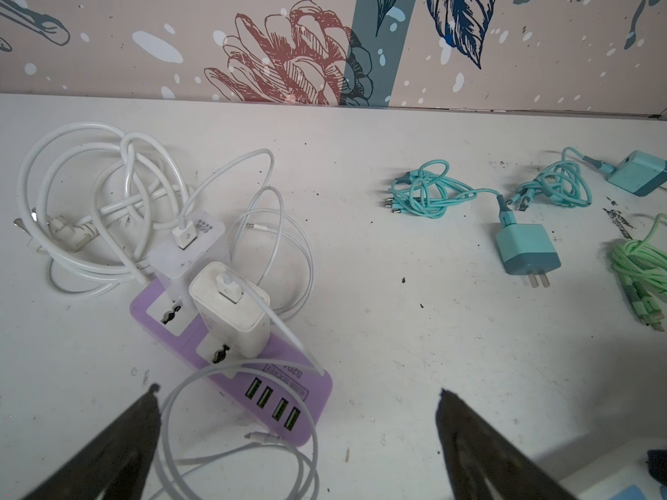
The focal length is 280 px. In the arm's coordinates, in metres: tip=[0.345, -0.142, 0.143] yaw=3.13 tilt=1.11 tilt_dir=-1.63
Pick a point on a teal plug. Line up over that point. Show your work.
Teal plug: pixel (527, 249)
Spot straight below the gripper: (279, 433)
Error right in the picture ≈ 0.241 m
Error up in the picture ≈ 0.148 m
Picture right, in the arm's axes = (cos(yaw), sin(yaw)) = (cos(3.13), sin(3.13)) = (-1.000, 0.012)
Picture up, in the arm's axes = (-sin(yaw), cos(yaw)) = (-0.012, -1.000)
Move = error right × picture right + error up × picture up = 0.241 × (-1.000, 0.012) + 0.148 × (-0.012, -1.000) = (-0.243, -0.145) m
Goal = tip + move = (0.345, -0.142) + (-0.243, -0.145) = (0.102, -0.287) m
Length of the move = √((-0.243)² + (-0.145)²) = 0.283 m
Lined up before moving (within 0.02 m)? 0.283 ≥ 0.02, so no
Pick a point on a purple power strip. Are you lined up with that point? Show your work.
Purple power strip: pixel (315, 398)
Spot straight below the gripper: (279, 433)
Error right in the picture ≈ 0.024 m
Error up in the picture ≈ 0.019 m
Picture right, in the arm's axes = (cos(yaw), sin(yaw)) = (cos(3.13), sin(3.13)) = (-1.000, 0.012)
Picture up, in the arm's axes = (-sin(yaw), cos(yaw)) = (-0.012, -1.000)
Move = error right × picture right + error up × picture up = 0.024 × (-1.000, 0.012) + 0.019 × (-0.012, -1.000) = (-0.024, -0.019) m
Goal = tip + move = (0.345, -0.142) + (-0.024, -0.019) = (0.321, -0.161) m
Length of the move = √((-0.024)² + (-0.019)²) = 0.031 m
Lined up (within 0.02 m)? 0.031 ≥ 0.02, so no
